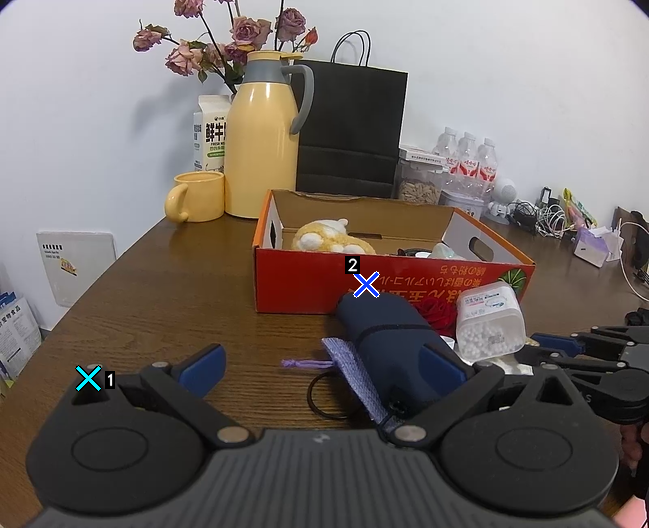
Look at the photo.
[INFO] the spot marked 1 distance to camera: 2.8 inches
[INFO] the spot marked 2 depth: 11.3 inches
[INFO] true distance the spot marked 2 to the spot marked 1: 9.7 inches
